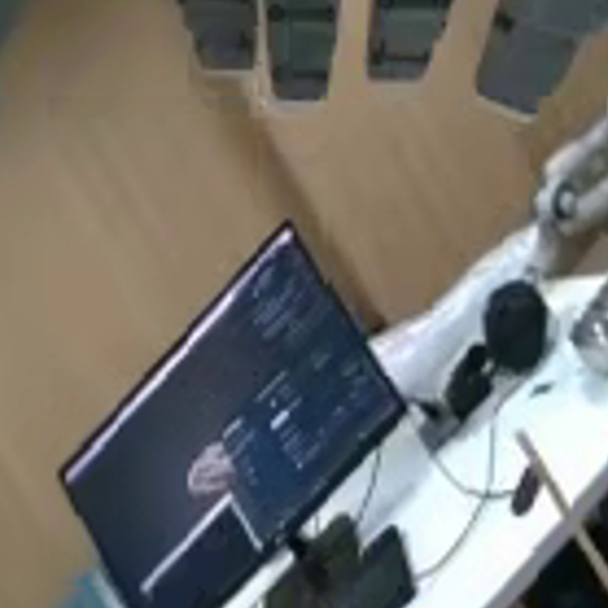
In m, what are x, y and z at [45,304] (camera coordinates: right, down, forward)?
(-1.167, 0.000, 2.634)

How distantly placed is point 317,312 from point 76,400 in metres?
1.926

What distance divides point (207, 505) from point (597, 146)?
7.493 feet

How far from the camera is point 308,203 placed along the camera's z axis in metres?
2.554

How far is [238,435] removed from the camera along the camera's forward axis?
1042 millimetres

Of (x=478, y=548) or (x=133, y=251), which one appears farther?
(x=133, y=251)

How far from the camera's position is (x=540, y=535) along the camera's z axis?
2.304 ft

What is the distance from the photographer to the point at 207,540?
1.035m

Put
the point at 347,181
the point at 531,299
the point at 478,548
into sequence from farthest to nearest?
the point at 347,181 → the point at 531,299 → the point at 478,548

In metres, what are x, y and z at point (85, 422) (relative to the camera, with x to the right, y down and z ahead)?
(-0.985, 0.400, 2.635)

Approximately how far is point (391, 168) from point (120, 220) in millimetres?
1217

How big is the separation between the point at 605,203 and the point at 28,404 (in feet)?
8.503

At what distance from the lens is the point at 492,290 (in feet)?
3.572

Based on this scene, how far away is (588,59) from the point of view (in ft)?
10.089

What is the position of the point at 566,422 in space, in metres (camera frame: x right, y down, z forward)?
(0.352, 0.120, 0.829)

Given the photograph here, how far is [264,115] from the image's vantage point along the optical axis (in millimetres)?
2517

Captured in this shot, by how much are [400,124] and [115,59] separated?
130.3 cm

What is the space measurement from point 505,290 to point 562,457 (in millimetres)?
324

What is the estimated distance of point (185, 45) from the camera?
272.5 cm

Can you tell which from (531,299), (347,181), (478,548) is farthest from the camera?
(347,181)

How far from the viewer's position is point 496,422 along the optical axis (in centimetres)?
97.6

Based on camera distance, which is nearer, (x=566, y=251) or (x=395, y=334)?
(x=395, y=334)

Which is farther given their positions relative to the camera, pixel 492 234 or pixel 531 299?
pixel 492 234
